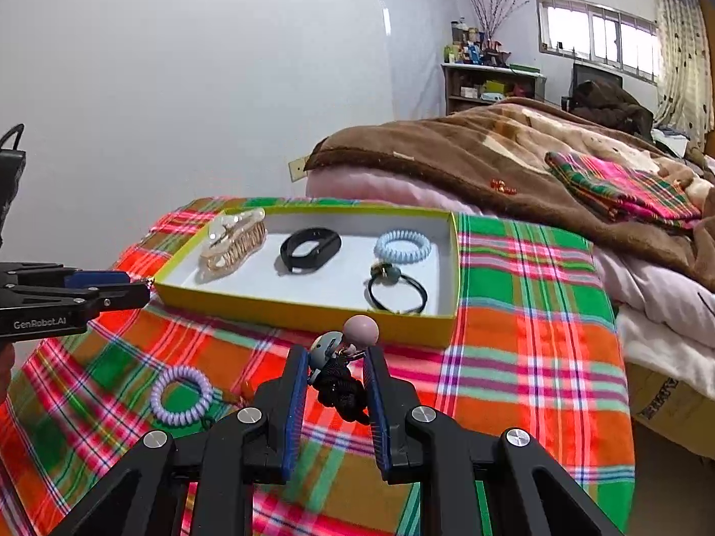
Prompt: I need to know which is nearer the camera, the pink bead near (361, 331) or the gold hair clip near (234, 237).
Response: The pink bead.

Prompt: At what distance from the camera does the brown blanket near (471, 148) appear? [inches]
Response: 22.2 inches.

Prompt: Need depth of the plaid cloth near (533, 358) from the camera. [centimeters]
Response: 18.8 centimeters.

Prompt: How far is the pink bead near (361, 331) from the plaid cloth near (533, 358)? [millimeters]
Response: 153 millimeters.

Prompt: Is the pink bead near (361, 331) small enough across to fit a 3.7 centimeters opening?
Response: Yes.

